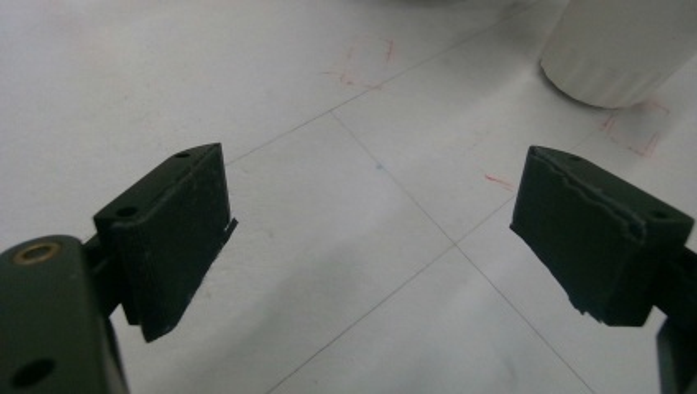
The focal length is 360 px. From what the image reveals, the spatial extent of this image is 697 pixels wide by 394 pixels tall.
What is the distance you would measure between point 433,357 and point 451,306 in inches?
0.83

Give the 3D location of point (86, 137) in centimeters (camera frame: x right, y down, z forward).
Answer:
(-12.6, -2.9, 17.0)

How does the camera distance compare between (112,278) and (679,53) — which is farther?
(679,53)

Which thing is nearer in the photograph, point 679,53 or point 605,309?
point 605,309

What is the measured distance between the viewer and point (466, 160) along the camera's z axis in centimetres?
17.8

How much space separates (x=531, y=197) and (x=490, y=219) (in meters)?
0.074

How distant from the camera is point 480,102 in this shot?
198 mm

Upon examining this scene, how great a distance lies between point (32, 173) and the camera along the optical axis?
6.28 inches

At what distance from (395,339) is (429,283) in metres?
0.027

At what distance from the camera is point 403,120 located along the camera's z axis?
0.188 meters

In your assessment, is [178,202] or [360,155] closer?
[178,202]

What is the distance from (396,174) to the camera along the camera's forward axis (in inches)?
6.74

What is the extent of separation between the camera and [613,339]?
13.9 centimetres

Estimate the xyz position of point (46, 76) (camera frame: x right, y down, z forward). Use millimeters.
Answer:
(-160, -64, 187)

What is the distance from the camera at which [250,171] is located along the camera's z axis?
16.7 centimetres

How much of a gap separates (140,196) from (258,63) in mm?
152

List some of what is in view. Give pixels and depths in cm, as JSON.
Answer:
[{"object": "white cup", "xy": [617, 50], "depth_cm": 16.8}]

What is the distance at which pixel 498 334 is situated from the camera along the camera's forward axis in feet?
0.451
